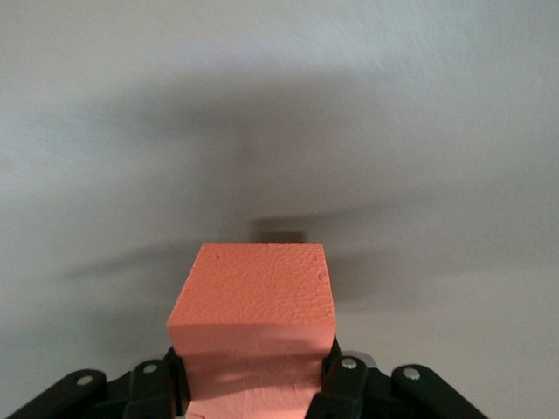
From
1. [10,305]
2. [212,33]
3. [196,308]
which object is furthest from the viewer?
[10,305]

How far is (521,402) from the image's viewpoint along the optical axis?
0.767 ft

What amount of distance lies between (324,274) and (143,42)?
14.0 centimetres

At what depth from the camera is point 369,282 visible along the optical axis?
20.5 cm

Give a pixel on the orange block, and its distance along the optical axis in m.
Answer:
(255, 324), 0.118 m

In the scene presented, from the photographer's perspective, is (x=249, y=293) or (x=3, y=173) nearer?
(x=249, y=293)

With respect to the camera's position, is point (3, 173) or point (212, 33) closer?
point (212, 33)

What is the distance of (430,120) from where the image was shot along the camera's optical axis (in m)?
0.168

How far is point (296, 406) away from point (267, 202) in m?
0.101

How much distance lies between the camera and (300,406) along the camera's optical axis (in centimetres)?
13.7

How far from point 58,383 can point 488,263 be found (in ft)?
0.697

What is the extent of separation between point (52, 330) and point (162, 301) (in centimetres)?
8.9

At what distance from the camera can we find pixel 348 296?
0.688ft

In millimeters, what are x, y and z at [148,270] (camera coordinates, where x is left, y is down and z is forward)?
(84, 37, 212)

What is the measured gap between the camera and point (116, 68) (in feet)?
0.551

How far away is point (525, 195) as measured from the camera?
0.588ft

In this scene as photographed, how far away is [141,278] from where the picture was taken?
21.5cm

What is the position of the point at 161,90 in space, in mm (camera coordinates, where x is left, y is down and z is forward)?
(61, -61, 171)
